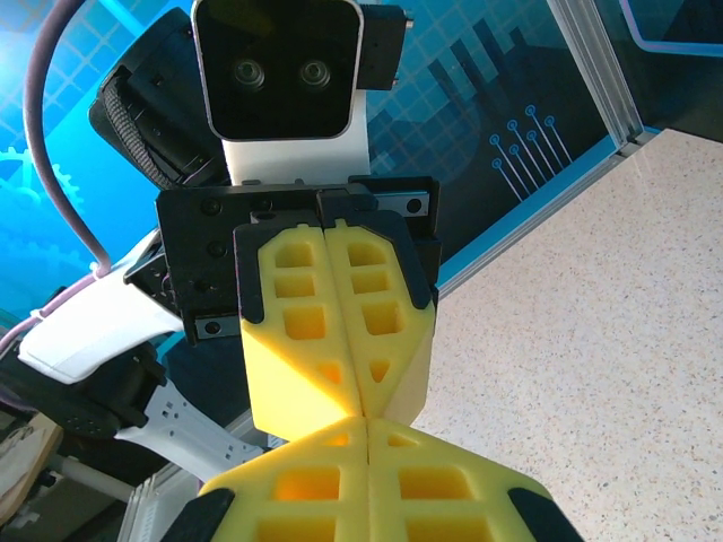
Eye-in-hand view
* **range to pixel (x=461, y=384):** 64cm
* **depth at pixel (x=519, y=491):** 6cm
* **pixel (x=347, y=230) depth from viewpoint:** 13cm
